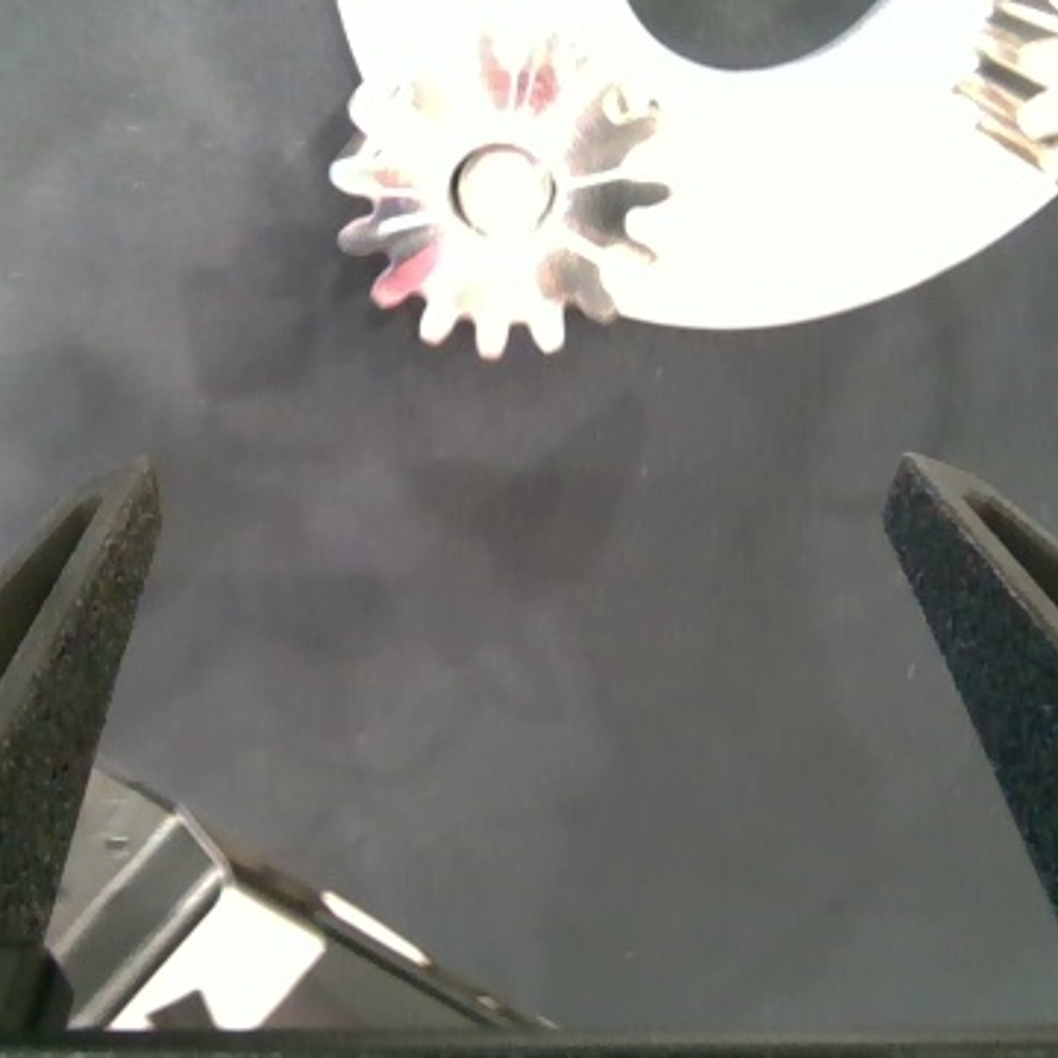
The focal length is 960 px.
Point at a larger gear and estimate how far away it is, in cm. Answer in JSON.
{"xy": [495, 192], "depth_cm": 16.5}
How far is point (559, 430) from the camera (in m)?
0.20
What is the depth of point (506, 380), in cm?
20.0
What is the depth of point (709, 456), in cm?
20.5
